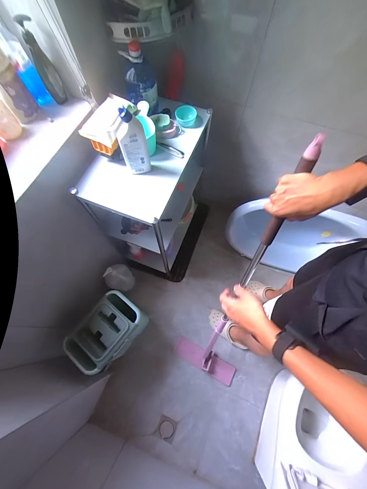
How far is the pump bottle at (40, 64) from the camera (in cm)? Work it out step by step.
Opposite edges: (18, 14), (63, 104)
Real span ≈ 33.0 cm
Span in pixels = √((63 − 18)² + (104 − 14)²) = 101 px
Focal length ≈ 210 px
Depth = focal length × real span ÷ span in pixels = 210 × 33.0 ÷ 101 = 68.6 cm
